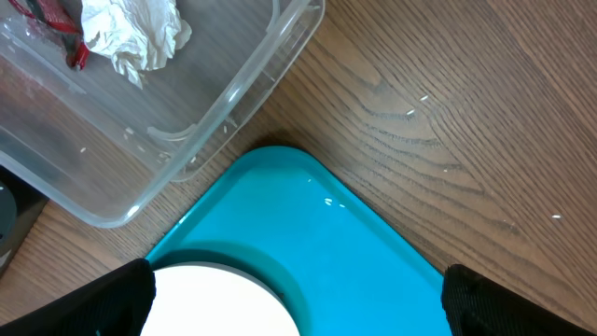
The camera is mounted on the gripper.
Question: In the direction the gripper is pointing, how far off is the white tissue at (135, 31)? (Unit: mm)
Answer: The white tissue at (135, 31) is 134 millimeters ahead.

Question: Relative to the gripper, how far over to the left or right is the white tissue at (135, 31)? (Unit: mm)
Answer: My estimate is 102 millimeters to the left.

